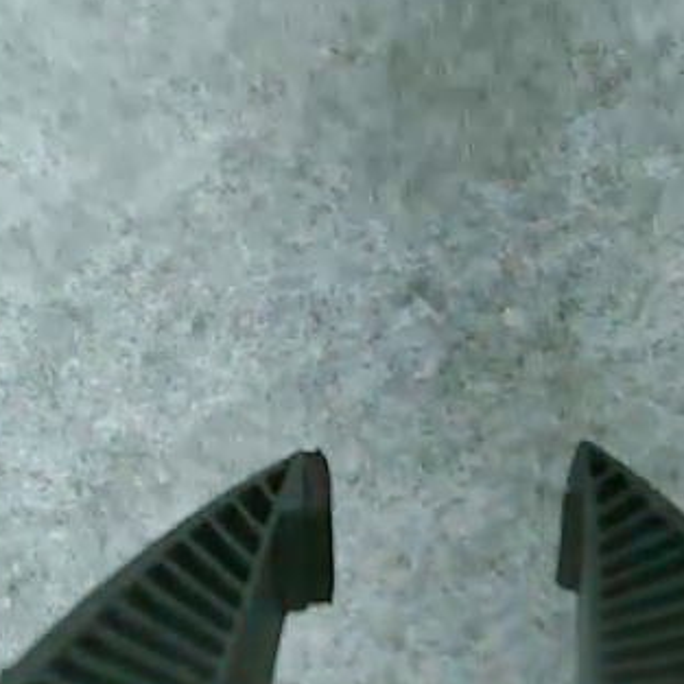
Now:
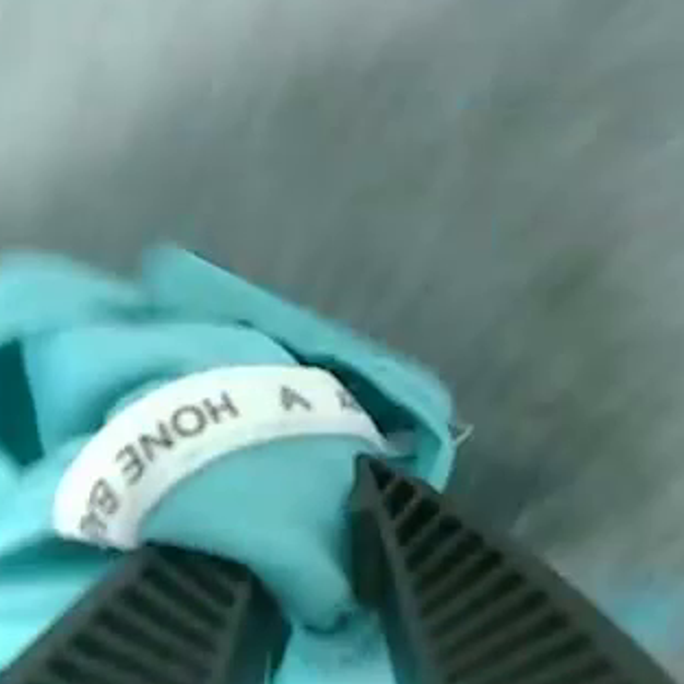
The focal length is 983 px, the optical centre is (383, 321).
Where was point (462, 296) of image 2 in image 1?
hidden
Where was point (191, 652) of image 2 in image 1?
on the gripper
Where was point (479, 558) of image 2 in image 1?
on the gripper
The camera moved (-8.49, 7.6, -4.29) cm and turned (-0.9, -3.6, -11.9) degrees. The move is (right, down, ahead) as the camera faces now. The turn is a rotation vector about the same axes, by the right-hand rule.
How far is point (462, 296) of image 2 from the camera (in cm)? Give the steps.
Same point in image 1: hidden, so can't triangulate
Depth by eye ~ 28.7 cm
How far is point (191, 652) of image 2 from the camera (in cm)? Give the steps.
Same point in image 1: it moves with the camera, so can't triangulate
Depth by eye ~ 9.5 cm
